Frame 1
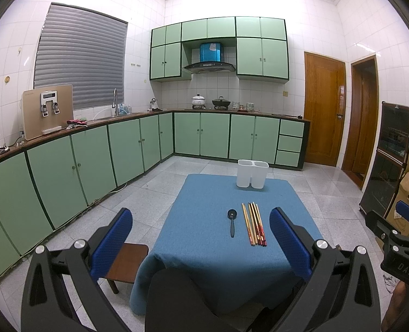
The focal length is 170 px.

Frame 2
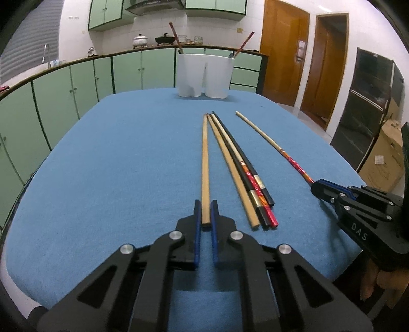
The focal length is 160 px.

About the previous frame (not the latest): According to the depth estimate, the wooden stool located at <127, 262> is 0.65 m from the camera.
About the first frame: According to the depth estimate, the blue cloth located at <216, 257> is 0.43 m from the camera.
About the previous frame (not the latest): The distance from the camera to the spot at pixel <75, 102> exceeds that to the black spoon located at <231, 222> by 0.83 m.
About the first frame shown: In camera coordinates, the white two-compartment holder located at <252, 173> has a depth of 0.79 m.
